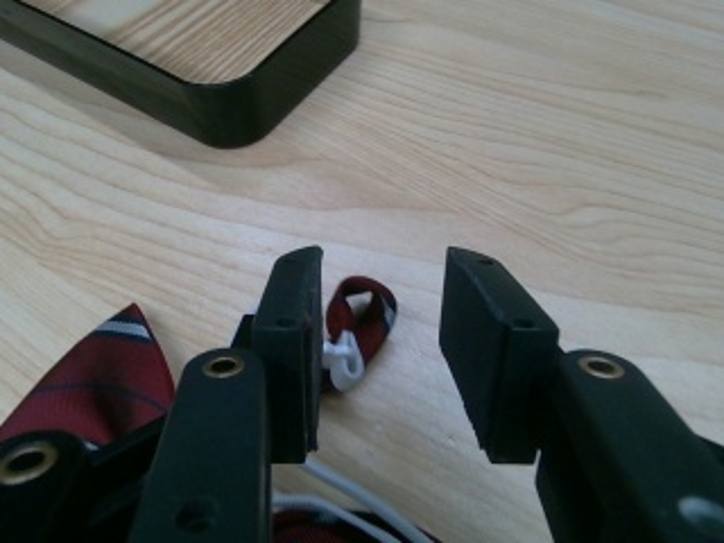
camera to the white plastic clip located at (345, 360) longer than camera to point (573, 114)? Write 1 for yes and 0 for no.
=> 0
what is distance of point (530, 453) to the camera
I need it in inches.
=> Depth: 3.2 inches.
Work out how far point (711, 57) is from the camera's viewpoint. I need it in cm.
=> Point (711, 57) sits about 21.7 centimeters away.
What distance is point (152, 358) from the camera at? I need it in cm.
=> About 13.1 centimeters from the camera.
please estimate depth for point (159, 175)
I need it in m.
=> Approximately 0.182 meters.
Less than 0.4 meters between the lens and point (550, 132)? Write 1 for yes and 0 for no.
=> 1
